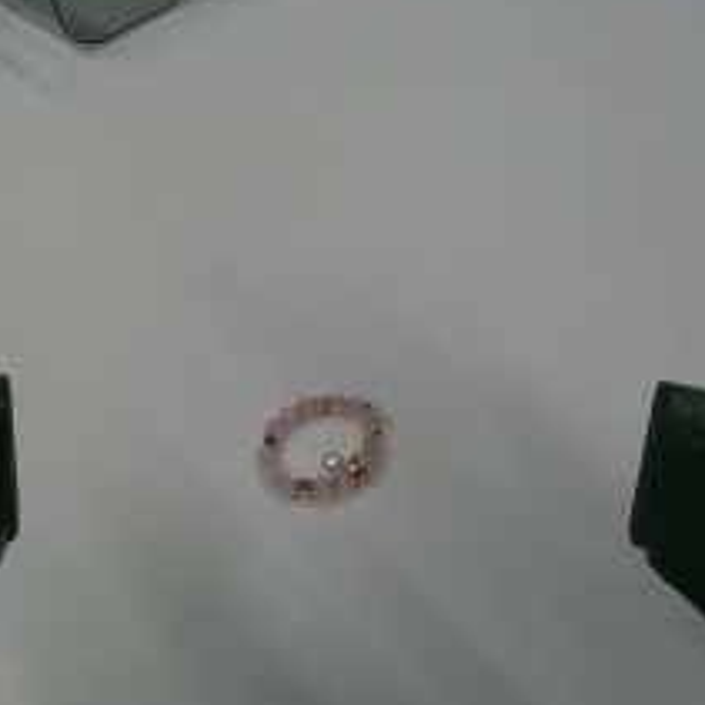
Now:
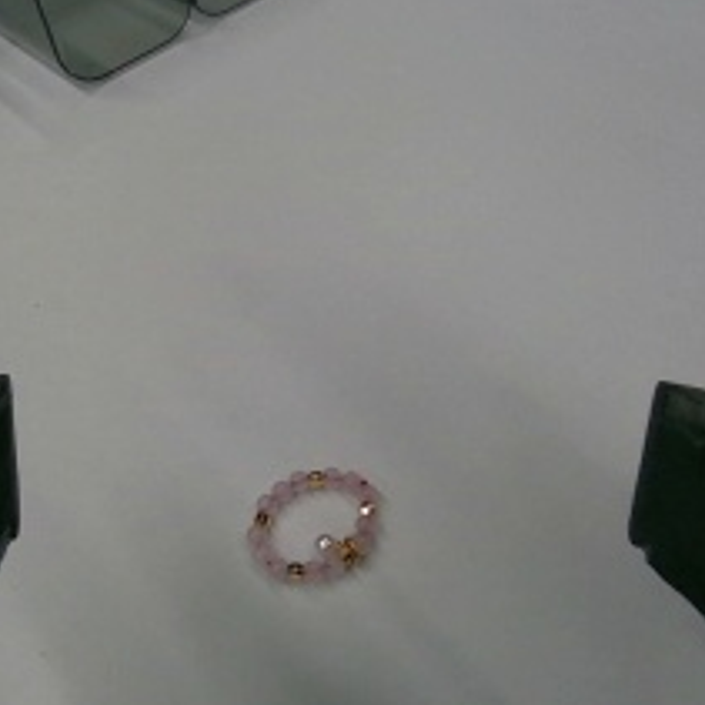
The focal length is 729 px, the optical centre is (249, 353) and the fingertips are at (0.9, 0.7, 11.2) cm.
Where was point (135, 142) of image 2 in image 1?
[136, 101]
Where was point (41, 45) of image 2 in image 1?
[44, 8]
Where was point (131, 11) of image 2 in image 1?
out of view
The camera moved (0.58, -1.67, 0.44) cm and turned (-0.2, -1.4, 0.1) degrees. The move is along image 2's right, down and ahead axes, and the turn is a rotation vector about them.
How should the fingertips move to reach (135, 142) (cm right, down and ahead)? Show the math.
In image 1: (136, 101)
Lens distortion: small
With the camera's turn undone = (136, 101) rotated by (0.2, 1.4, -0.1) degrees = (154, 99)
Shift in y = 99 - 142 = -43 px
Pixels from centre = 99 - 353 = -254 px
Depth = (focal length * move down - pixels from centre * move ahead) / shift = (729 * (-1.67) - (-254) * 0.44) / (-43) = (-1217.43 - (-111.76)) / (-43) = -1105.67 / (-43) = 25.7 cm
Right of the camera = (x - centre x) * depth / focal length = (135 - 249) * 25.7 / 729 = -4.0 cm
Down from the camera = (y - centre y) * depth / focal length = (142 - 353) * 25.7 / 729 = -7.4 cm
Offset = (right, down, depth) - fingertips = (-4.0, -7.4, 25.7) - (0.9, 0.7, 11.2) = (-4.9, -8.1, 14.5) cm
Between the fingers? no
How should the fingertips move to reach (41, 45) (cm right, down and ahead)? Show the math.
In image 1: (44, 8)
Lens distortion: small
With the camera's turn undone = (44, 8) rotated by (0.2, 1.4, -0.1) degrees = (62, 7)
Shift in y = 7 - 45 = -38 px
Pixels from centre = 7 - 353 = -346 px
Depth = (focal length * move down - pixels from centre * move ahead) / shift = (729 * (-1.67) - (-346) * 0.44) / (-38) = (-1217.43 - (-152.24)) / (-38) = -1065.19 / (-38) = 28.0 cm
Right of the camera = (x - centre x) * depth / focal length = (41 - 249) * 28.0 / 729 = -8.0 cm
Down from the camera = (y - centre y) * depth / focal length = (45 - 353) * 28.0 / 729 = -11.8 cm
Offset = (right, down, depth) - fingertips = (-8.0, -11.8, 28.0) - (0.9, 0.7, 11.2) = (-8.9, -12.5, 16.8) cm
Between the fingers? no
